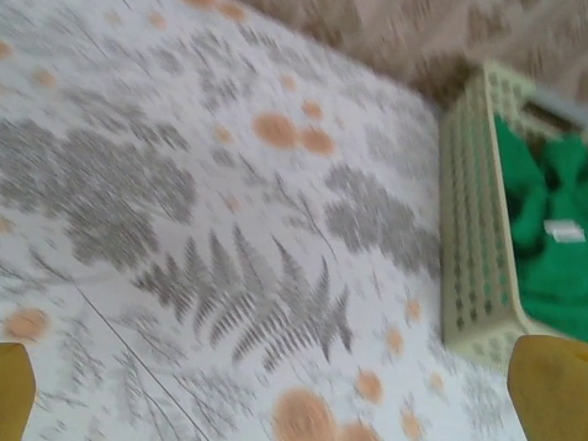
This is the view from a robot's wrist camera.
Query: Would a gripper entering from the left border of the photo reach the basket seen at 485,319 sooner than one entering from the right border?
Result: no
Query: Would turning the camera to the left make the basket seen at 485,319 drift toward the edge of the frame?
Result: yes
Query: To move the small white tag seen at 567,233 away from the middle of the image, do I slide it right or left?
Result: right
